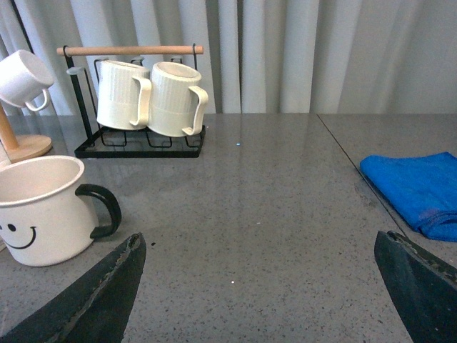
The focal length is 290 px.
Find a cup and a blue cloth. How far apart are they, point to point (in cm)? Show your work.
Cup: at (45, 207), depth ≈ 25.8 cm
Blue cloth: at (418, 189), depth ≈ 37.4 cm
Offset across the image ≈ 41.9 cm
Depth offset = 37.4 - 25.8 = 11.6 cm
Straight-line distance = sqrt(offset across the image^2 + depth offset^2) = sqrt(41.9^2 + 11.6^2) = 43.5 cm
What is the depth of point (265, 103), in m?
0.728
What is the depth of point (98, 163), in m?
0.493
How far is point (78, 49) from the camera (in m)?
0.479
